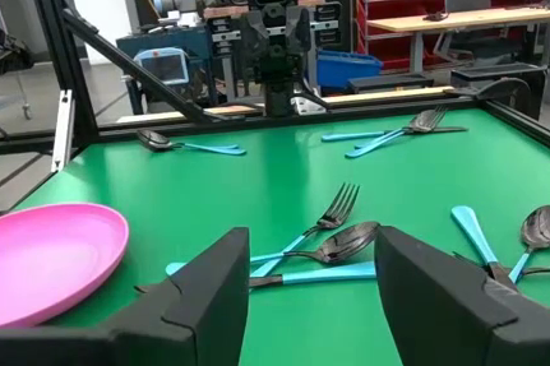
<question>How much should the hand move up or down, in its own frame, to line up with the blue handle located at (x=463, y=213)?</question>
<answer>Down 5.3 in.</answer>
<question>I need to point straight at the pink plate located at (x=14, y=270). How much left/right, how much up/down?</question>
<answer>Left 10.3 in, down 6.9 in.</answer>
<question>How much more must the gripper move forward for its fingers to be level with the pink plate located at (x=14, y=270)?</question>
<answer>About 9.5 in.</answer>
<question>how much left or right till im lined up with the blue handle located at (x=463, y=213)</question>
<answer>Right 7.2 in.</answer>
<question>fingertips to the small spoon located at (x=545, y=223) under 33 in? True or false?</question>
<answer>True.</answer>
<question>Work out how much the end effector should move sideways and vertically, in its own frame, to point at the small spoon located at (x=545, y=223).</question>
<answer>Right 9.4 in, down 4.8 in.</answer>
